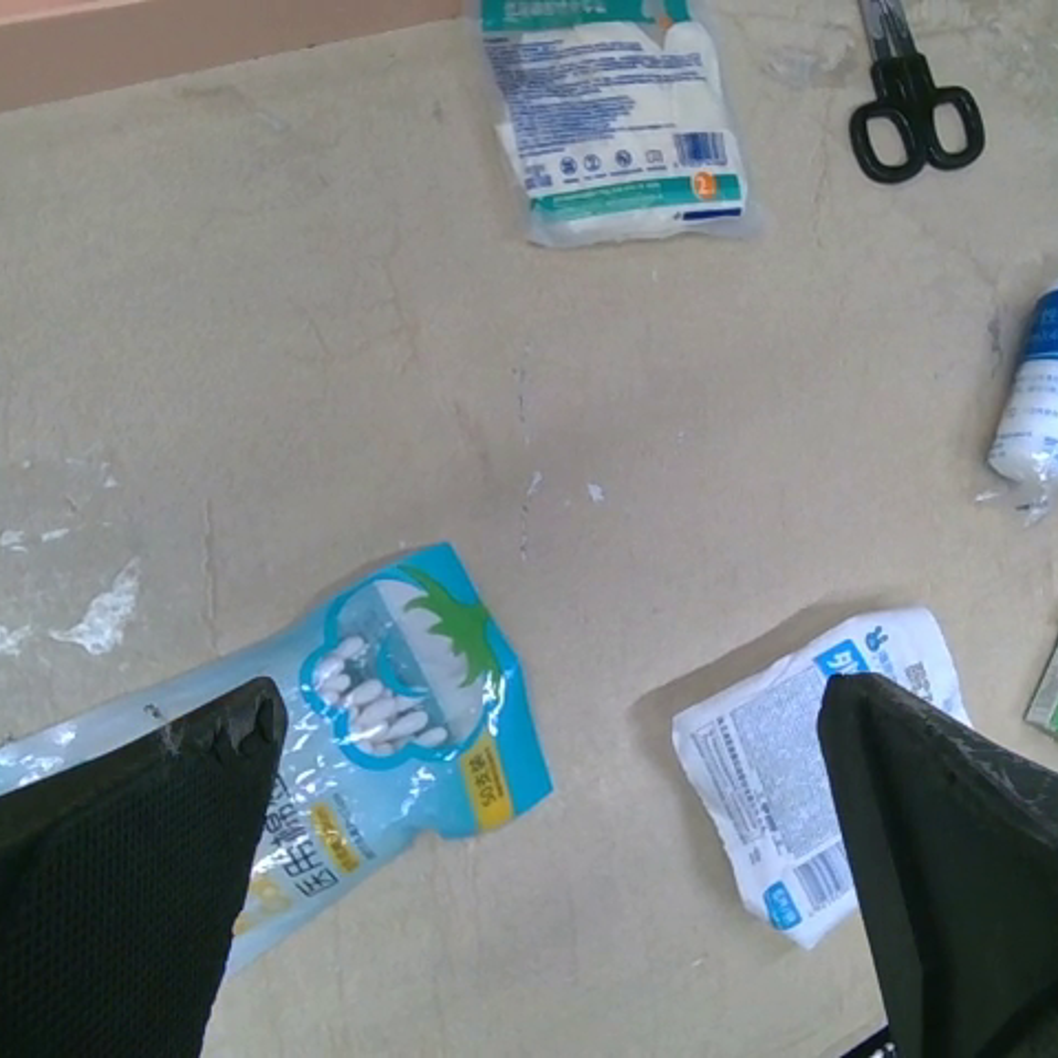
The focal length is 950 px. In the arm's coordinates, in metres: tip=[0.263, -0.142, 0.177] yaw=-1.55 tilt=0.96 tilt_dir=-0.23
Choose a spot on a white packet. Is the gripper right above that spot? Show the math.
White packet: pixel (616, 133)
Where the gripper would land: (428, 660)
Gap right in the picture: about 0.058 m
Gap up in the picture: about 0.176 m
Picture right, in the arm's axes = (cos(yaw), sin(yaw)) = (cos(-1.55), sin(-1.55)) = (0.021, -1.000)
Picture up, in the arm's axes = (-sin(yaw), cos(yaw)) = (1.000, 0.021)
Move = gap right * picture right + gap up * picture up = 0.058 * (0.021, -1.000) + 0.176 * (1.000, 0.021) = (0.177, -0.054) m
Target = tip + move = (0.263, -0.142) + (0.177, -0.054) = (0.440, -0.196) m
Distance to move = sqrt(0.177^2 + (-0.054)^2) = 0.185 m
Lined up (within 0.02 m)? 0.185 >= 0.02, so no
